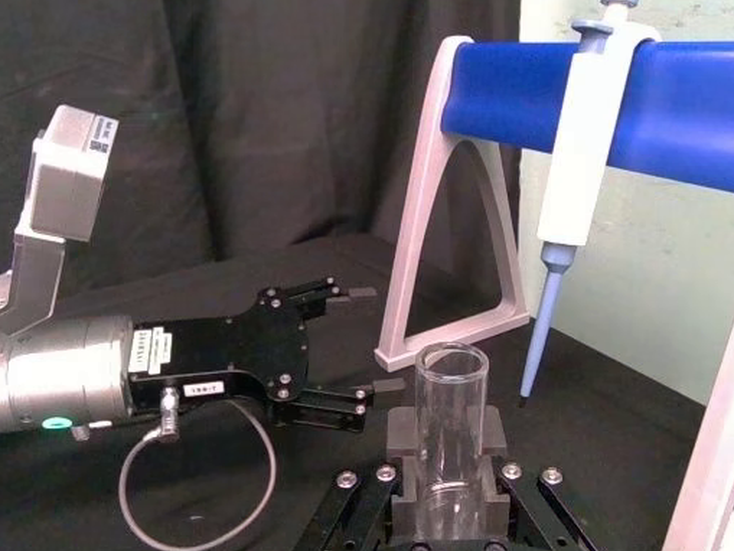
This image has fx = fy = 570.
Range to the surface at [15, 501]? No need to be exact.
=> 394 millimetres
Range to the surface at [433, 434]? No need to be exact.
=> 143 millimetres
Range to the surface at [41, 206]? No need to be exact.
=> 228 millimetres
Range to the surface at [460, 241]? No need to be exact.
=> 945 millimetres
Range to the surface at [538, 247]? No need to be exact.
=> 913 millimetres
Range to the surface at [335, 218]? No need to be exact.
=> 829 millimetres
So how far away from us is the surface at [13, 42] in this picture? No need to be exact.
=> 573 millimetres
